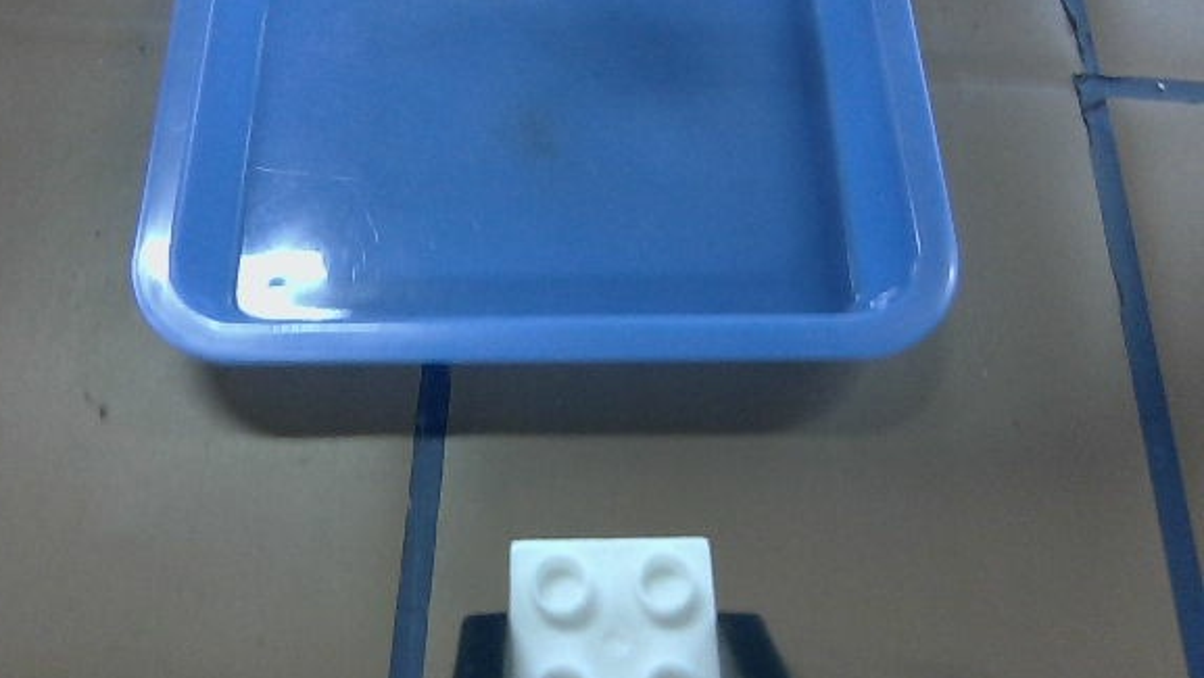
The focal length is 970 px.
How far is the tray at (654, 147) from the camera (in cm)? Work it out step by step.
Actual size ~ 26.2 cm
Edges: (161, 93), (925, 93)
Size in the image = 925 - 161 = 764 px
Distance from the camera = focal length * actual size / size in the image = 970 * 26.2 / 764 = 33.3 cm
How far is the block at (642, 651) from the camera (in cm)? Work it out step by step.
Actual size ~ 3.1 cm
Edges: (510, 651), (716, 651)
Size in the image = 716 - 510 = 206 px
Distance from the camera = focal length * actual size / size in the image = 970 * 3.1 / 206 = 14.6 cm
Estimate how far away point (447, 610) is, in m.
0.296
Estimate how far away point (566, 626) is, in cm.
15.0
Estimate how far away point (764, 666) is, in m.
0.138
